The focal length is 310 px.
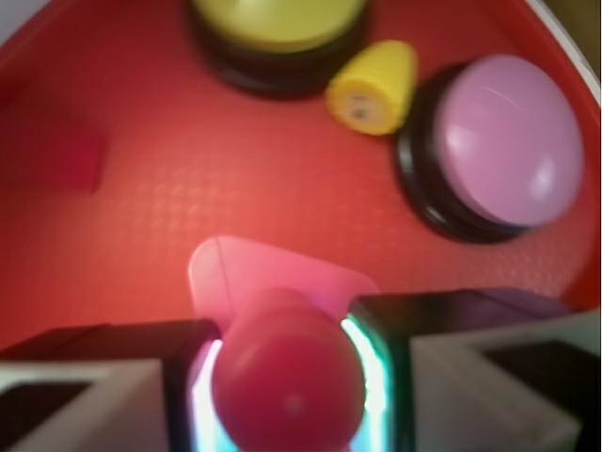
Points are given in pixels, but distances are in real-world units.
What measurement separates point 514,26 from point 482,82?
80 millimetres

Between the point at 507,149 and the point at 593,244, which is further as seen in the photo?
the point at 593,244

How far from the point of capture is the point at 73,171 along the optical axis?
0.137 meters

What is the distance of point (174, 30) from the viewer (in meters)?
0.143

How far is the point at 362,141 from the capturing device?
0.149 meters

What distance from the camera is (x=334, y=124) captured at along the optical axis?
0.148 meters

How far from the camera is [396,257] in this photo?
0.150 metres

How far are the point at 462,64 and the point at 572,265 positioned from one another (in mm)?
127

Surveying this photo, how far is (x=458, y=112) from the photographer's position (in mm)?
118

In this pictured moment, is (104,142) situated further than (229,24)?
Yes

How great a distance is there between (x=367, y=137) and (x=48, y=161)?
150mm

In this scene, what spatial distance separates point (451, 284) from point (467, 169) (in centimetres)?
6.2

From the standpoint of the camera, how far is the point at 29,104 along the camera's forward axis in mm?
137

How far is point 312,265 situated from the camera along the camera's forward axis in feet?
0.481

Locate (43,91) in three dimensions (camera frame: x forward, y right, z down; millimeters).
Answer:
(138, -116, -67)

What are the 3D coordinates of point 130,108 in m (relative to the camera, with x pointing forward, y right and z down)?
(0.141, -0.073, -0.057)

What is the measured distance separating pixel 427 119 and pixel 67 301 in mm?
181

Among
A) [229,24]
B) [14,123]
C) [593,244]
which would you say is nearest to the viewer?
[229,24]

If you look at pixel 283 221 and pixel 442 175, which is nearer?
pixel 442 175

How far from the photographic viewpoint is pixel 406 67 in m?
0.126

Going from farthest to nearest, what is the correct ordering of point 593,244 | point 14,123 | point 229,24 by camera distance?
point 593,244, point 14,123, point 229,24

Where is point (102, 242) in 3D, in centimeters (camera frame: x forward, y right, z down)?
(14.1, -8.5, 0.6)

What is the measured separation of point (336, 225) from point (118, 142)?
0.109 m
